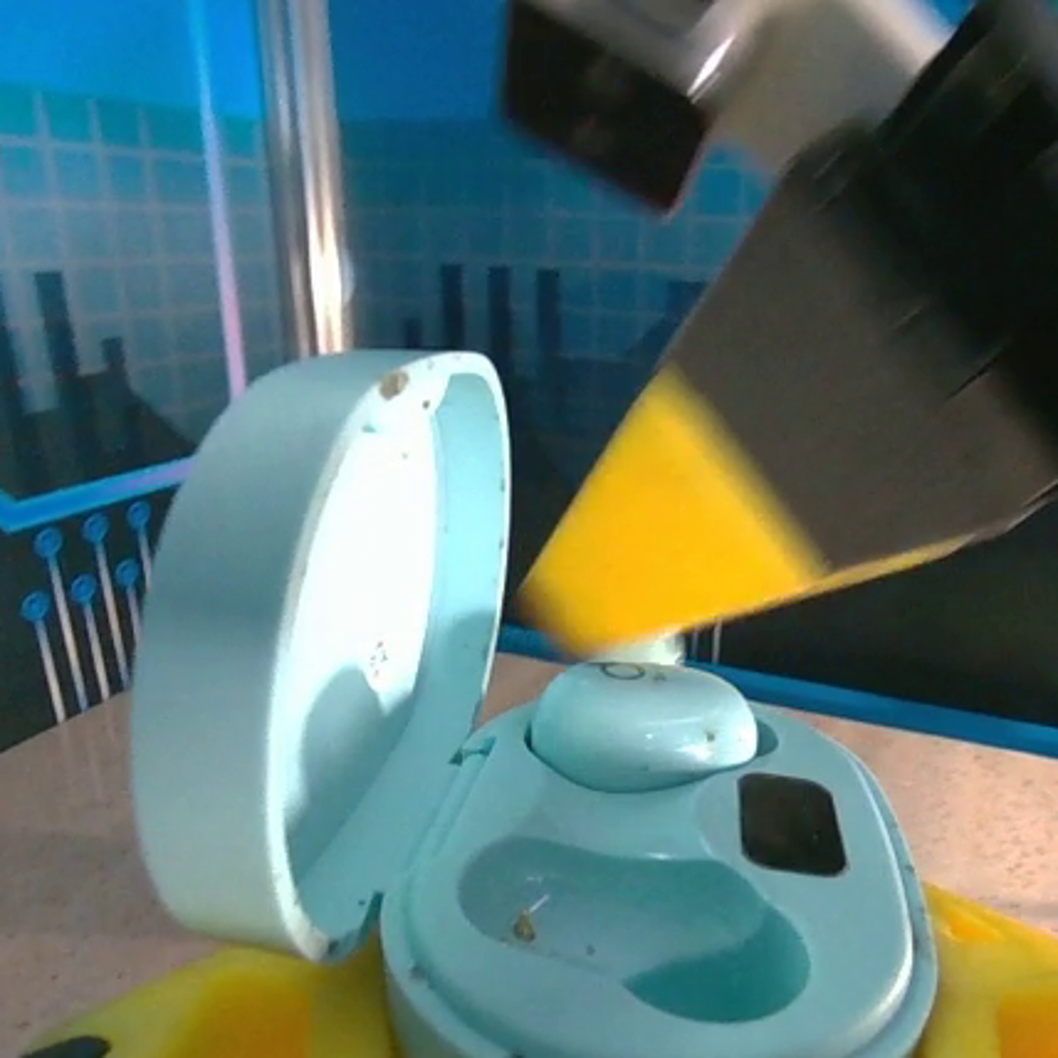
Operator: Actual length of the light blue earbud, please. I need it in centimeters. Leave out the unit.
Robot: 2.1
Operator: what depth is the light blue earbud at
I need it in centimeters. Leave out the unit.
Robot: 8.4
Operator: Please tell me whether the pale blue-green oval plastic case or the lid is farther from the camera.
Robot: pale blue-green oval plastic case
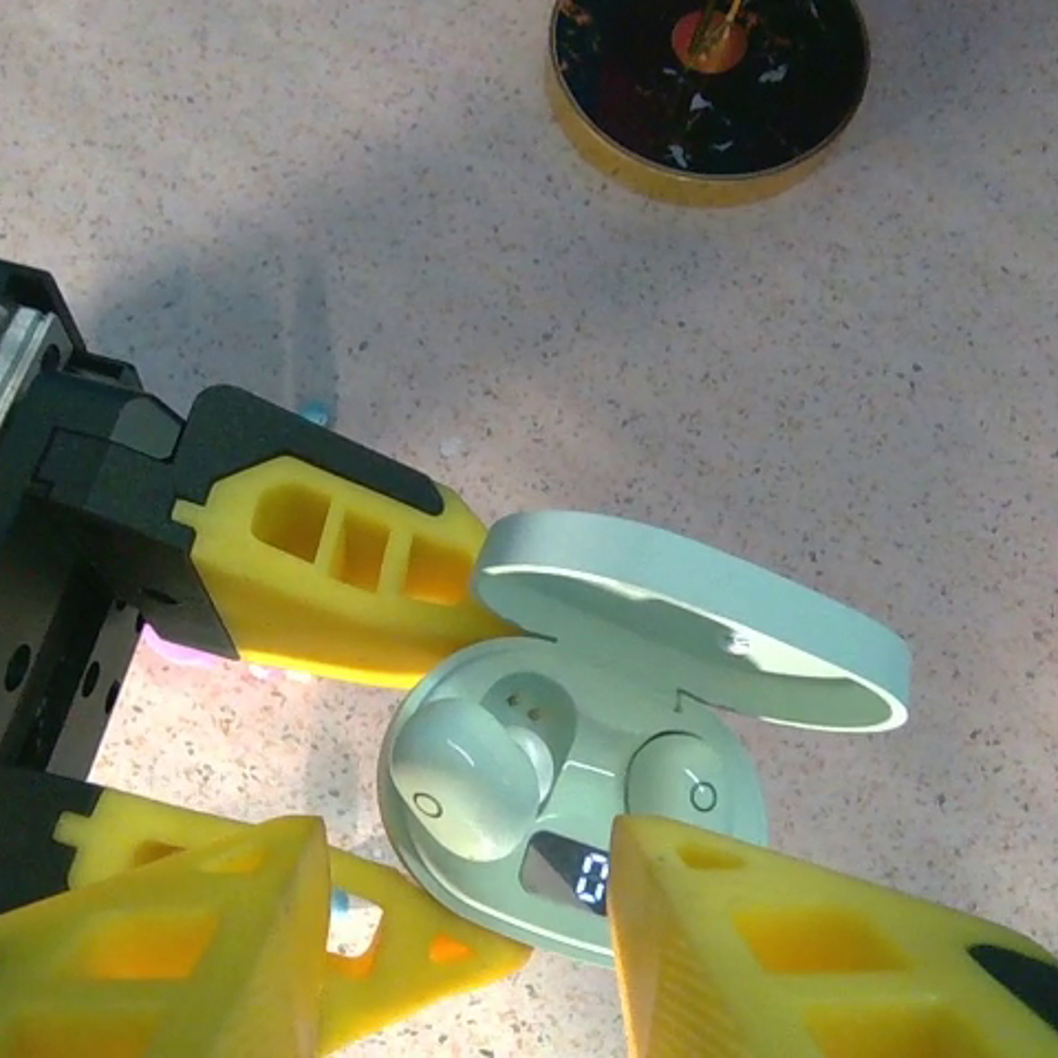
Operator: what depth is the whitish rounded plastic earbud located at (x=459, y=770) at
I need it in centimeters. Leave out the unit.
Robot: 11.0
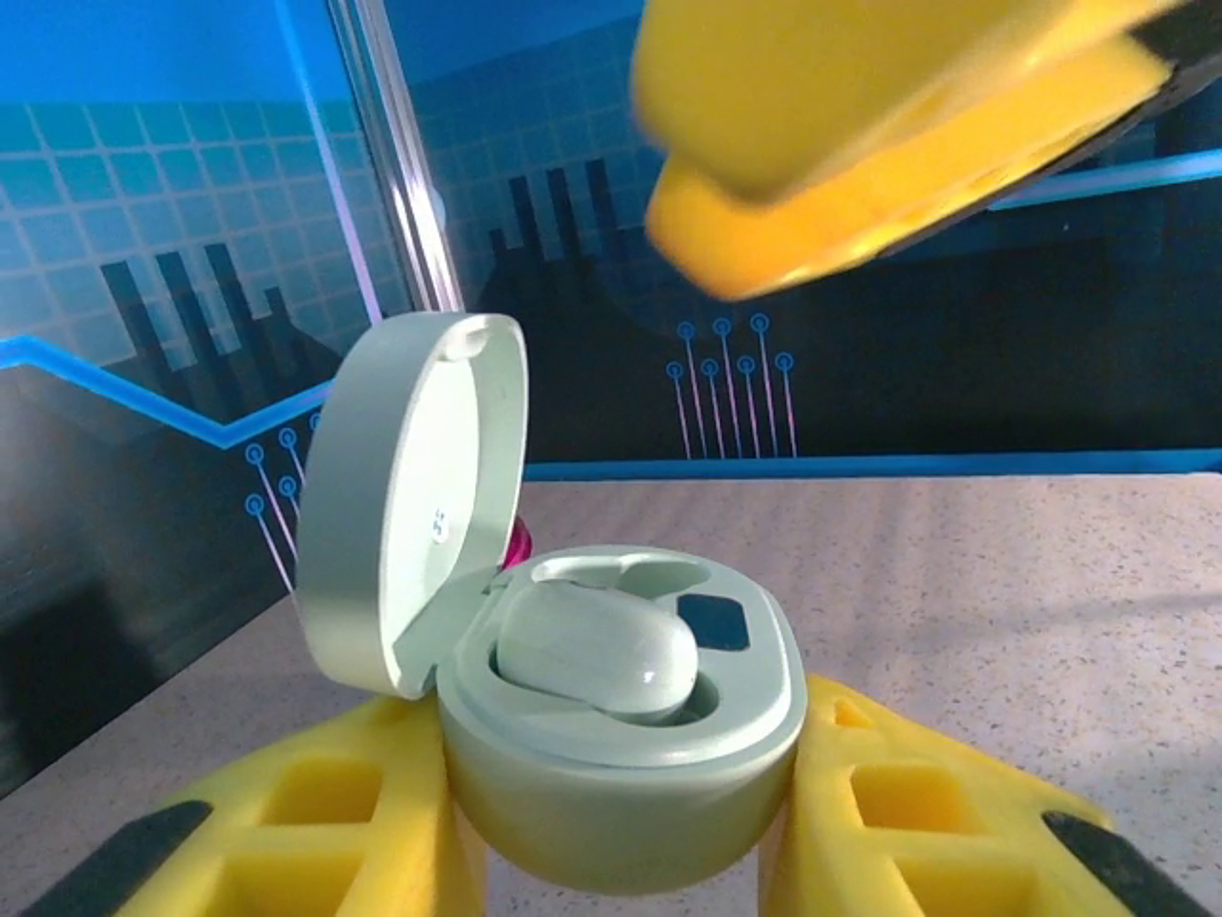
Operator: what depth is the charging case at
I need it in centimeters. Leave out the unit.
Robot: 6.3
